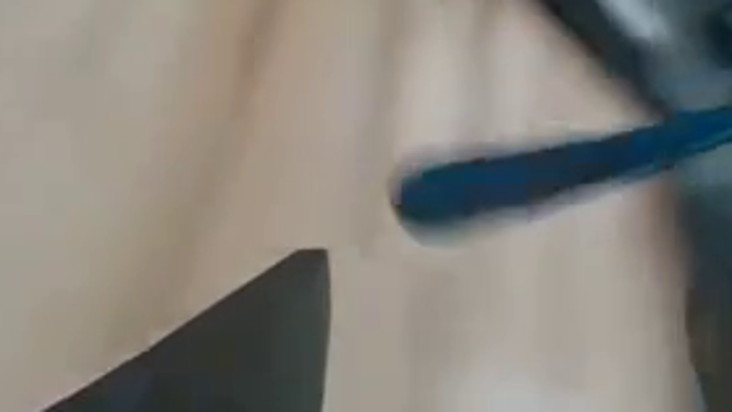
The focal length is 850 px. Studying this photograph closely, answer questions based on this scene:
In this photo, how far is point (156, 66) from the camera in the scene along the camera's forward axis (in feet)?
1.155

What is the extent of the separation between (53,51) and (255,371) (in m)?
0.275

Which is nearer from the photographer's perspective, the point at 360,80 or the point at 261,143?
the point at 261,143

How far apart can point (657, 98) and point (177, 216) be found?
1.714 ft

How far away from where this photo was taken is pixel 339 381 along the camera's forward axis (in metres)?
0.352

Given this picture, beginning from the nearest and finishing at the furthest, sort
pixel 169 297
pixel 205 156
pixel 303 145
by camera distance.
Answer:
pixel 169 297, pixel 205 156, pixel 303 145

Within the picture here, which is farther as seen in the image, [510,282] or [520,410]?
[510,282]

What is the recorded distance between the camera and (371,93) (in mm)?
451

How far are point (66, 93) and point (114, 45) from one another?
0.111ft

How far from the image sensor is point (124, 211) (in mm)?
314

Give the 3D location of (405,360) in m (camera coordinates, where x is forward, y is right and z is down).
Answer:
(0.386, 0.019, 0.068)

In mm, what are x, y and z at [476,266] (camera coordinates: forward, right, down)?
(454, 60, 31)

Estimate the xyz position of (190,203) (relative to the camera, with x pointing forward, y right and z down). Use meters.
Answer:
(0.337, -0.067, -0.002)

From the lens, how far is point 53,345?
0.904 feet

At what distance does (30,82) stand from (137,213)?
59 millimetres

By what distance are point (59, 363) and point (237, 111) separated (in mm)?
140

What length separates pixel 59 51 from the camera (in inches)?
12.66

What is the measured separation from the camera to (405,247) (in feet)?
1.374

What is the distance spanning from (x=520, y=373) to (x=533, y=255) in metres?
0.083

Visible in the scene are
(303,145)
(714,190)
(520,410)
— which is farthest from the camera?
(714,190)

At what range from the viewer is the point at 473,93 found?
529 mm

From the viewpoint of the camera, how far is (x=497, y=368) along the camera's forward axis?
16.92 inches
